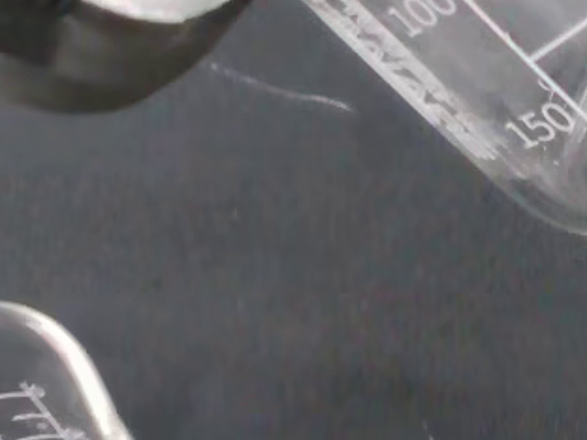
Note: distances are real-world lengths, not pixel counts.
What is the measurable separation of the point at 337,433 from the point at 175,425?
0.044 meters

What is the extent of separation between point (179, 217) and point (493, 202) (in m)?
0.093

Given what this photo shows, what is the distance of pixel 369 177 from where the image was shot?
1.106 feet

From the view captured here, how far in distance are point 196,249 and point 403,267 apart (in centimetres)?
6.3

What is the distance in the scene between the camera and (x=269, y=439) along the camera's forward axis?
29.0 centimetres

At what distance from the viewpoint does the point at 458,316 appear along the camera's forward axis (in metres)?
0.300

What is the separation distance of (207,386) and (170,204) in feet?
0.226

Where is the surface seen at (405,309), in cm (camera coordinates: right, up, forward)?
(3.0, -2.4, 30.5)

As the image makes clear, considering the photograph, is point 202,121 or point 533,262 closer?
point 533,262

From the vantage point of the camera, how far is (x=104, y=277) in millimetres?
337

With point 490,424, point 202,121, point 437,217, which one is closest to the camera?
point 490,424

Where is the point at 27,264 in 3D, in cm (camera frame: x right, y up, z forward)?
(-8.1, -1.4, 34.8)

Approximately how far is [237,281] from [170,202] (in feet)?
0.134

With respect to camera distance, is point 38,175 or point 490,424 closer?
point 490,424

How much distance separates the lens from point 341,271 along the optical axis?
318mm

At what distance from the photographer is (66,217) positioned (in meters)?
0.357

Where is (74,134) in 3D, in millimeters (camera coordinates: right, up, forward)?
(-73, 29, 381)

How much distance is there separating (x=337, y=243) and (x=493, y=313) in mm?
50

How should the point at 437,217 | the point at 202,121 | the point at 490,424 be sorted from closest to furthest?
the point at 490,424 → the point at 437,217 → the point at 202,121

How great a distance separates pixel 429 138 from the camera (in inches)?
13.46

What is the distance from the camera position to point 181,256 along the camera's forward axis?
335 mm

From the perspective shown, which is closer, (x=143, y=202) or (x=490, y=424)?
(x=490, y=424)

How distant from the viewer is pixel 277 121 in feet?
1.186
